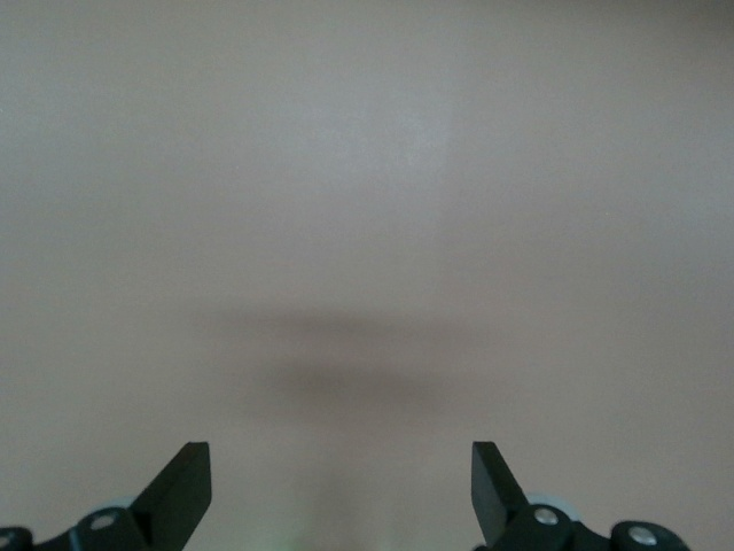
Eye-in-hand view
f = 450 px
[request] which one is more distant pixel (375,66) or pixel (657,506)
[reply] pixel (657,506)
[request] Give me the direct distance from pixel (375,66) to pixel (166,163). Measure in centimeters. Leave out the unit.
[reply] 29.4
[request] Guess how far pixel (101,362) is from the lens. Measure in centimeters. Leave out the unit.
[reply] 61.5
[request] Range to pixel (166,163)? Measure in centimeters. Leave out the unit.
[reply] 57.1
[request] Quick one: depth of pixel (560,441)? Measure in centimeters. Leave out the unit.
[reply] 63.5
[request] What's the camera depth reading for pixel (684,38)? Measure in centimeters. Leave out the unit.
[reply] 54.7
